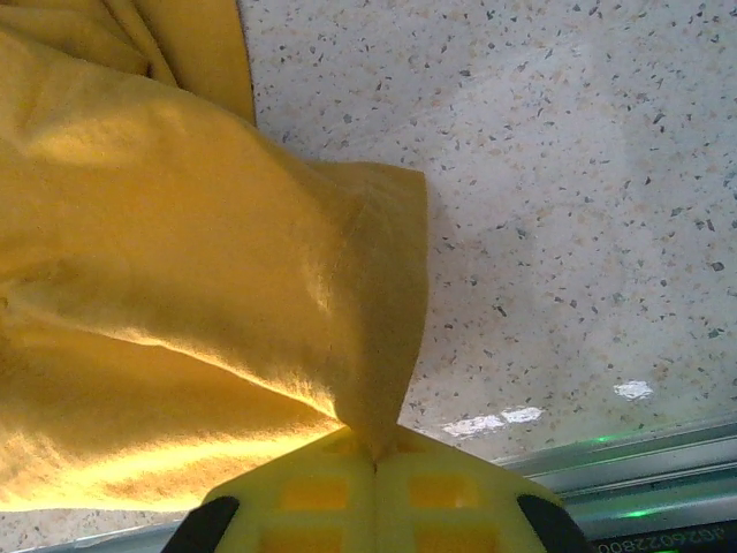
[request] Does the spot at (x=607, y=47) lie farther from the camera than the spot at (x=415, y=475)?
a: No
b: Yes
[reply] b
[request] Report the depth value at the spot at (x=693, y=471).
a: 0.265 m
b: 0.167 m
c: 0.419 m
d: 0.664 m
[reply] b
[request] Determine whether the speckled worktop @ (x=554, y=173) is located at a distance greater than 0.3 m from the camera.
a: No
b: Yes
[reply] a
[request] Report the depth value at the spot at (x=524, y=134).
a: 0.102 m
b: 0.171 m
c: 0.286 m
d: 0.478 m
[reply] b
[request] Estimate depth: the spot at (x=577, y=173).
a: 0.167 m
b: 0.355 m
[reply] a
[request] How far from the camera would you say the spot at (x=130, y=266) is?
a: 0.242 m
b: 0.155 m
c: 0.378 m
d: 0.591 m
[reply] b
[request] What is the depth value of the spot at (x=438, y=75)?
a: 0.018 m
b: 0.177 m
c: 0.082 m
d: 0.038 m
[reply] b
